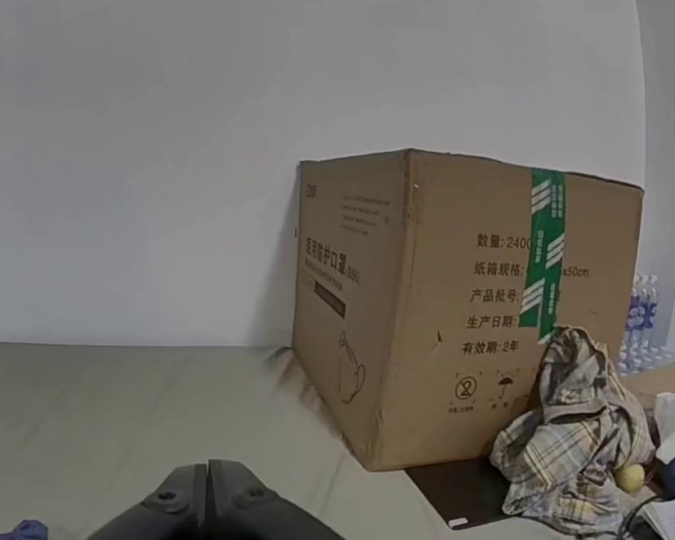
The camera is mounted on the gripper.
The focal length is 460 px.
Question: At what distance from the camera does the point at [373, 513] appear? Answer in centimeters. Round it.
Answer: 60

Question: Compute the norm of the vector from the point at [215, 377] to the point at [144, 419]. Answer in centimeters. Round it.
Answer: 25

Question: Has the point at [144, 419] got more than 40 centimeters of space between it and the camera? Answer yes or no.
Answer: yes

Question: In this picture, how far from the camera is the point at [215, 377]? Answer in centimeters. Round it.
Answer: 99

